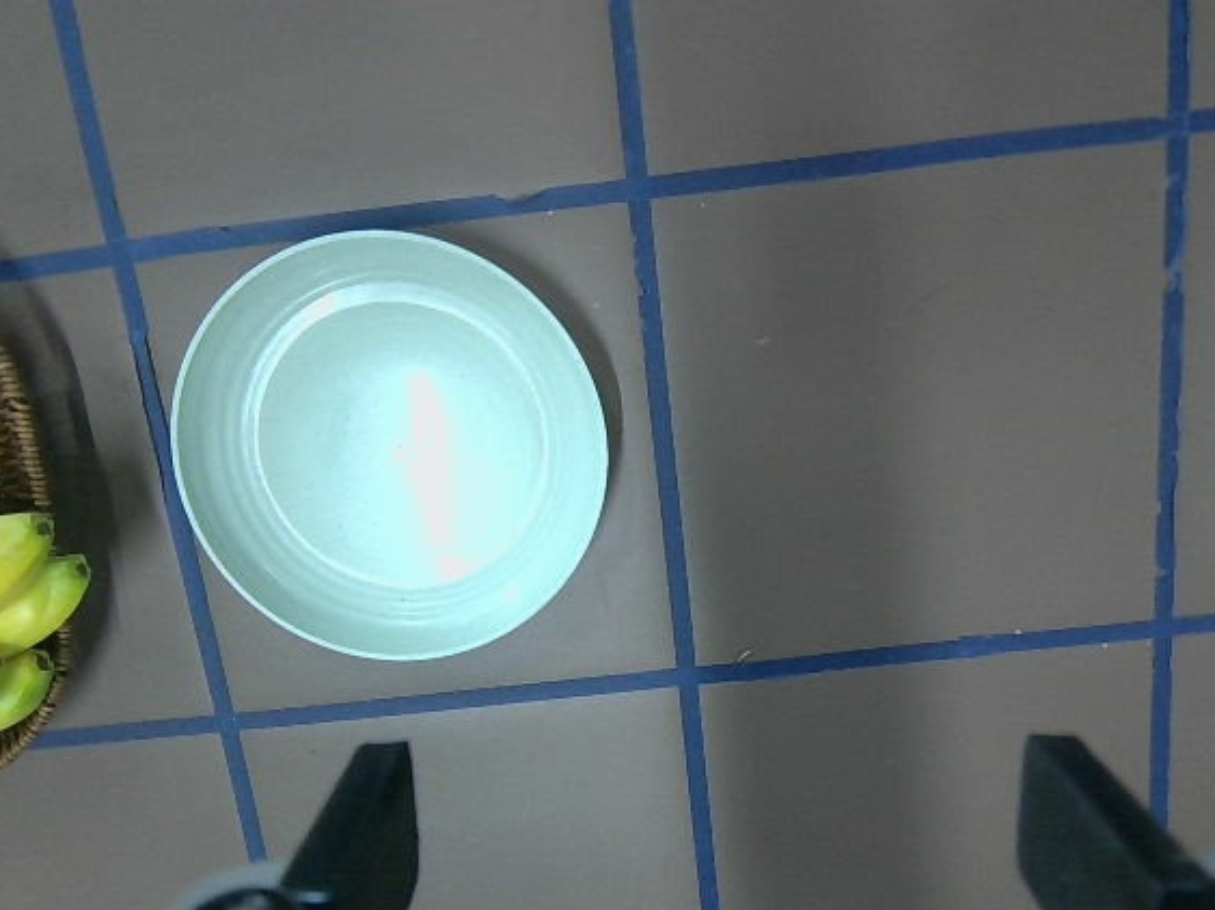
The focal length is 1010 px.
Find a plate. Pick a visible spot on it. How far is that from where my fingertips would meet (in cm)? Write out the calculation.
Where the fingertips would meet: at (716, 759), depth: about 15.9 cm
Plate: at (389, 430), depth: about 47.3 cm
Forward = object depth - fingertip depth = 47.3 - 15.9 = 31.4 cm
Right of the fingertips: about -13.0 cm
Down from the fingertips: about -7.8 cm
Total distance = sqrt(forward^2 + right^2 + down^2) = sqrt(31.4^2 + (-13.0)^2 + (-7.8)^2) = 34.9 cm
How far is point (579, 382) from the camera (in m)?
0.455
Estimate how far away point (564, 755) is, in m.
0.523
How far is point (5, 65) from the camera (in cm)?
43.9
